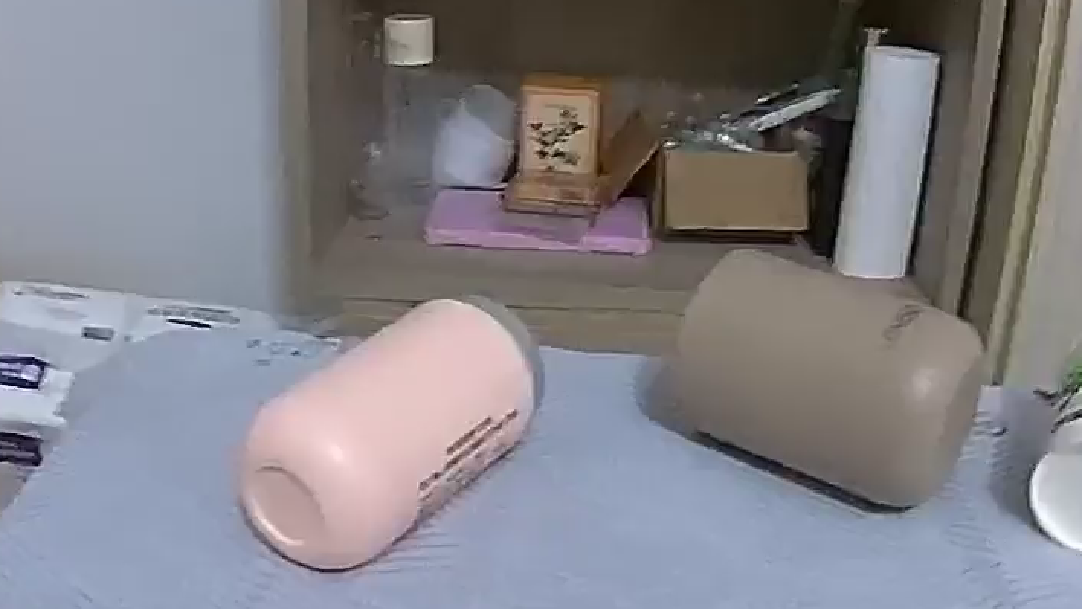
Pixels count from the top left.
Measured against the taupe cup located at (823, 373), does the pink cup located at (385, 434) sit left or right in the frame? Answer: Left
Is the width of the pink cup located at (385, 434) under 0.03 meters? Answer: No
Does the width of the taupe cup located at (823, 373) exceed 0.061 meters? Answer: Yes
